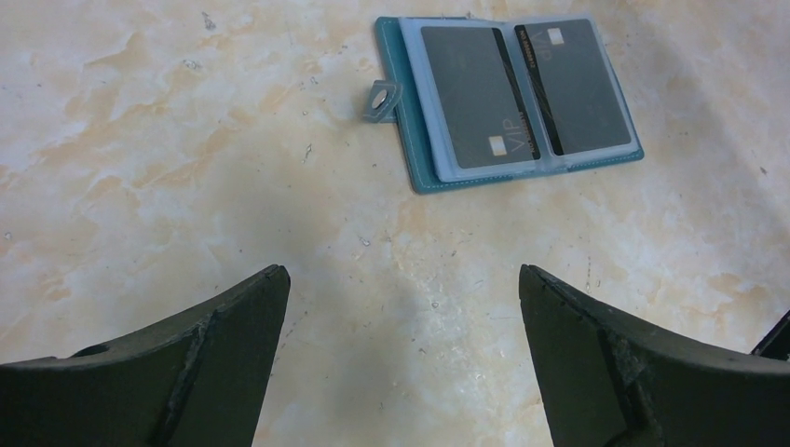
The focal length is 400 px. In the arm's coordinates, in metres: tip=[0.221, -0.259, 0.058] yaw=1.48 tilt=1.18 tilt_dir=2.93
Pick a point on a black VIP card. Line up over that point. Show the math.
Black VIP card: pixel (492, 137)
Spot straight below the gripper: (374, 291)
Offset right in the image ≈ 0.060 m
Offset up in the image ≈ 0.084 m
Image right, in the arm's axes = (cos(yaw), sin(yaw)) = (cos(1.48), sin(1.48)) = (0.091, 0.996)
Image up, in the arm's axes = (-sin(yaw), cos(yaw)) = (-0.996, 0.091)
Move = offset right × image right + offset up × image up = 0.060 × (0.091, 0.996) + 0.084 × (-0.996, 0.091) = (-0.078, 0.067) m
New position = tip + move = (0.221, -0.259) + (-0.078, 0.067) = (0.143, -0.192) m
Distance to move = √((-0.078)² + 0.067²) = 0.103 m
Lined up before the move (within 0.02 m)? 0.103 ≥ 0.02, so no
